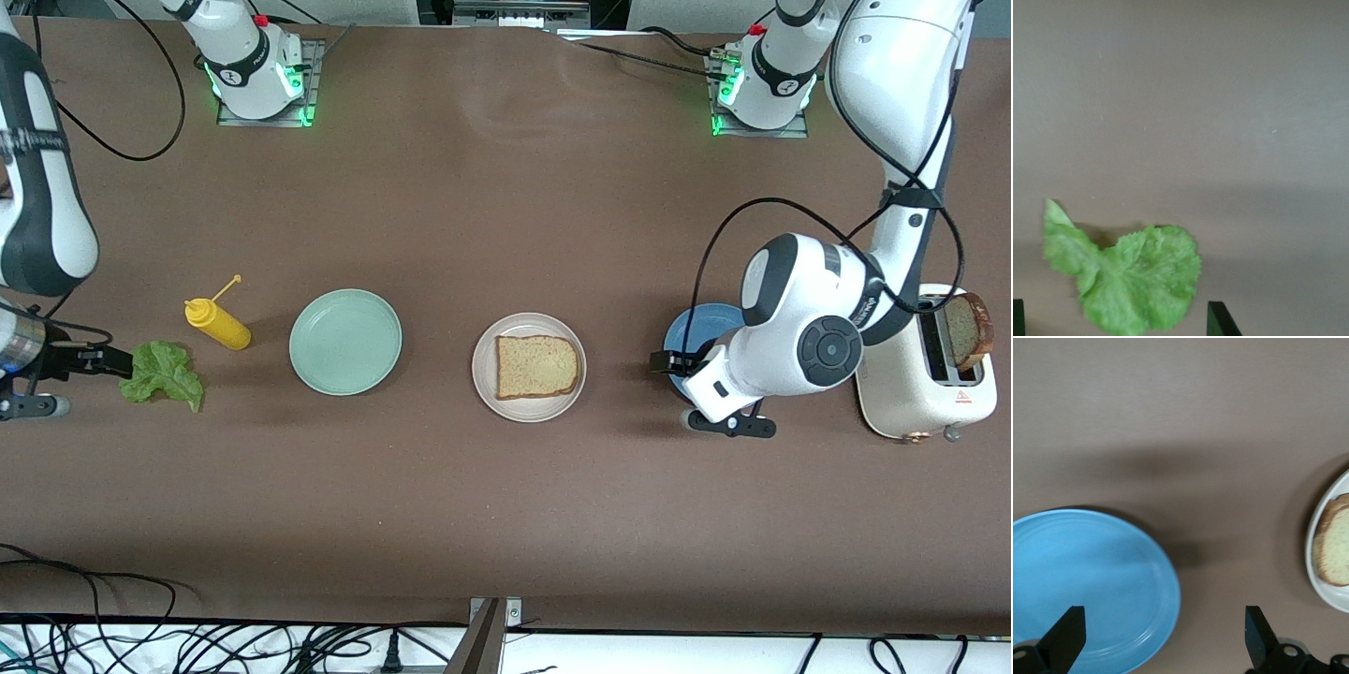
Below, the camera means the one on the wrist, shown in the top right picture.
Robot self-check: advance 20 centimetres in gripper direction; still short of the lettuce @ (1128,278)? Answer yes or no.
No.
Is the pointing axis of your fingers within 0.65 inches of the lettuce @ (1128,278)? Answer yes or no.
No.
